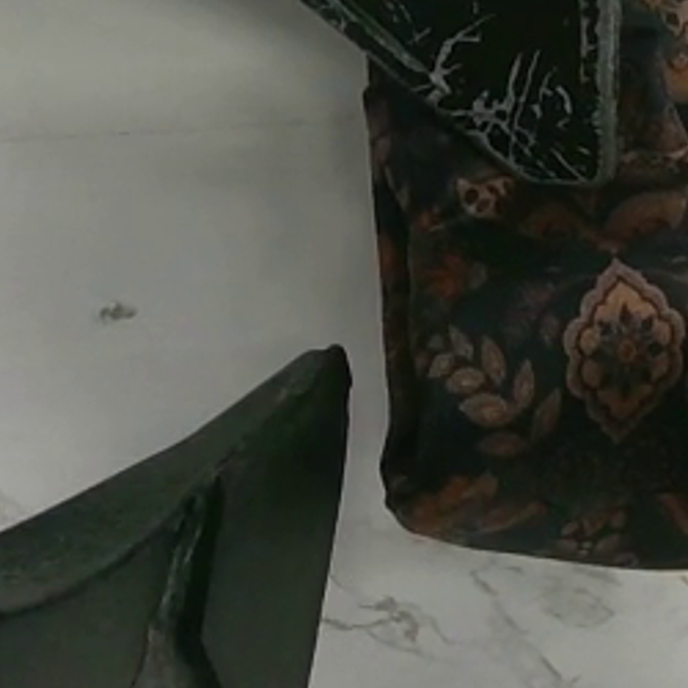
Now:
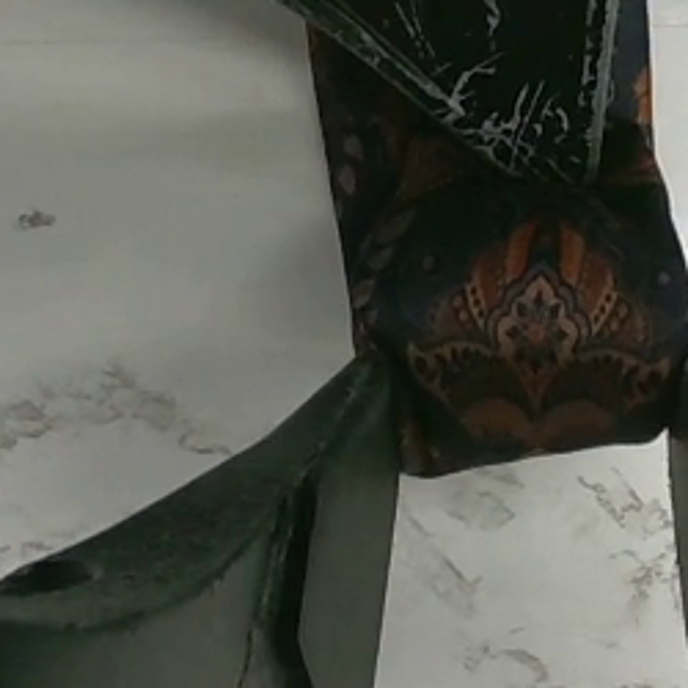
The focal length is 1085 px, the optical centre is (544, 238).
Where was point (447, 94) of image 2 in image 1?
moved
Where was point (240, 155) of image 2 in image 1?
[320, 244]
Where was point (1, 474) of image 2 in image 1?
hidden
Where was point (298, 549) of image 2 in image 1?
on the gripper
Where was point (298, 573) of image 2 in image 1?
on the gripper
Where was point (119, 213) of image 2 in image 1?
[200, 304]
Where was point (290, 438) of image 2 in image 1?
on the gripper
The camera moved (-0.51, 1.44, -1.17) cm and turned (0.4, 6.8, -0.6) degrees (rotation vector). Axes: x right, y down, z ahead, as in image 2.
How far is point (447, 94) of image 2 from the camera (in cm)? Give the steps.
Same point in image 1: it moved, so can't triangulate
Estimated depth: about 13.6 cm
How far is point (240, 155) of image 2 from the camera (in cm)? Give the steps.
Same point in image 1: (320, 244)
Lens distortion: small
Corrected for the turn = (320, 244) rotated by (-0.4, -6.8, 0.6) degrees = (182, 249)
Disparity in y = 249 - 155 = 94 px
Pixels from centre = 249 - 238 = 11 px
Depth = (focal length * move down - pixels from centre * move ahead) / disparity = (1085 * 1.44 - 11 * (-1.17)) / 94 = (1562.4 - (-12.87)) / 94 = 1575.27 / 94 = 16.8 cm
